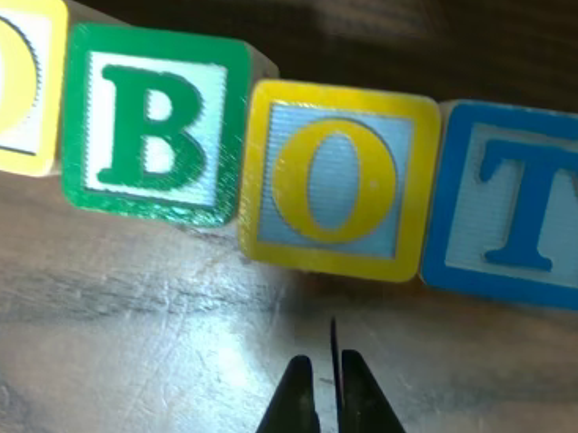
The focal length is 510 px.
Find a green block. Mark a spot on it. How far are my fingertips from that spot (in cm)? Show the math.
Where the fingertips would meet: at (313, 401), depth: about 9.5 cm
Green block: at (156, 82), depth: about 8.1 cm
Forward = object depth - fingertip depth = 8.1 - 9.5 = -1.4 cm
Right of the fingertips: about -2.5 cm
Down from the fingertips: about -5.6 cm
Distance = sqrt(forward^2 + right^2 + down^2) = sqrt((-1.4)^2 + (-2.5)^2 + (-5.6)^2) = 6.3 cm
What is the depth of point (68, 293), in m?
0.121
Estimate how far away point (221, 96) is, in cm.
8.0
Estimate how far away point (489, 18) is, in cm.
10.3
